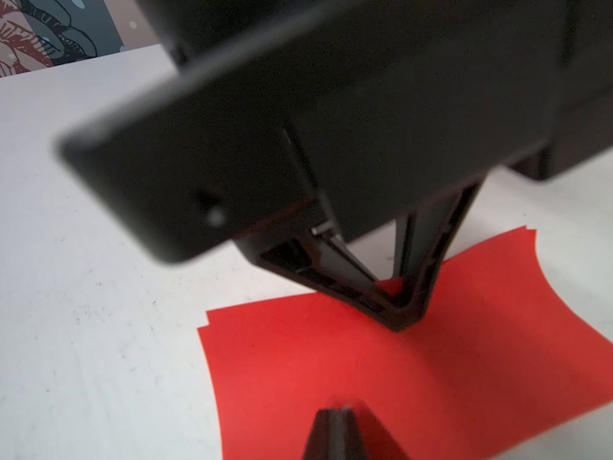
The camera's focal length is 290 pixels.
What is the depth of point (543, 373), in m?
0.11
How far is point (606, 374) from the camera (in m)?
0.11
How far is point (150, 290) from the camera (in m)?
0.14
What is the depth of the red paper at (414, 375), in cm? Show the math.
True size ≈ 14.8 cm
Endpoints: (220, 427), (591, 328)
Size in the image = √((591 - 220)² + (427 - 328)²) = 384 px
Distance = focal length · true size / size in the image = 290 · 14.8 / 384 = 11.2 cm
